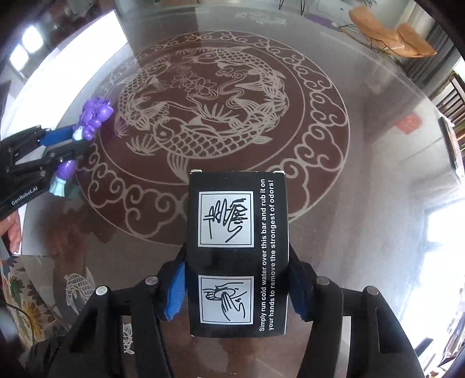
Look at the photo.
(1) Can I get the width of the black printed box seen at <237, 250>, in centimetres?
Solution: approx. 6.3 cm
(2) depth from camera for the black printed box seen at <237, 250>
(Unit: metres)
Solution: approx. 0.104 m
